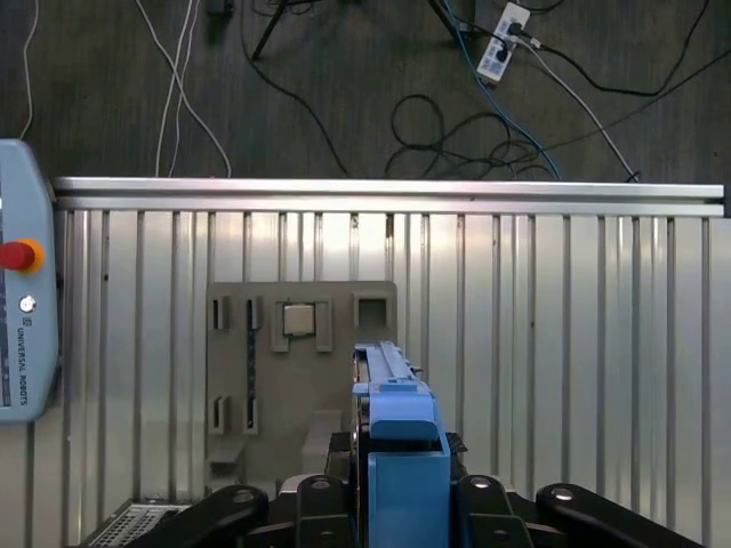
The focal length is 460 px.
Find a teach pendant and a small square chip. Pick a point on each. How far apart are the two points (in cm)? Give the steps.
Teach pendant: pixel (23, 309), depth ≈ 46.5 cm
Small square chip: pixel (298, 321), depth ≈ 48.8 cm
Offset across the image ≈ 28.3 cm
Depth offset = 48.8 - 46.5 = 2.3 cm
Total distance = √(offset across the image² + depth offset²) = √(28.3² + 2.3²) = 28.4 cm
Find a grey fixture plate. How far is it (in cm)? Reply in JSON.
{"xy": [303, 344], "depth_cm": 49.6}
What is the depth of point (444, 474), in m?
0.116
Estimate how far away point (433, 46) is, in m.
1.362
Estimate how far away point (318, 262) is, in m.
0.510
